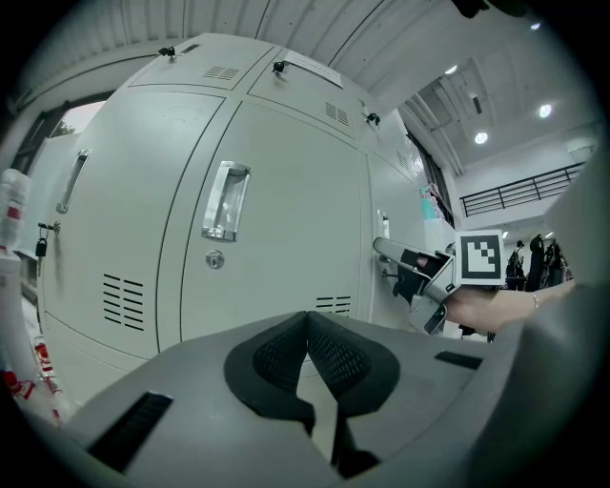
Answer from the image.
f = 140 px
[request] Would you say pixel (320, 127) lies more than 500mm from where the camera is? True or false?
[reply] False
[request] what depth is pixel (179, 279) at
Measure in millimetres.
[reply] 139
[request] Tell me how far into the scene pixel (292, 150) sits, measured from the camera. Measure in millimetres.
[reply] 225
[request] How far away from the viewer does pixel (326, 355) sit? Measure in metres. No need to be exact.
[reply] 0.08
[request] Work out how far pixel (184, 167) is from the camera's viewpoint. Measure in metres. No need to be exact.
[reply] 0.15
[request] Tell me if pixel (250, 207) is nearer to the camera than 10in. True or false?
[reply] True
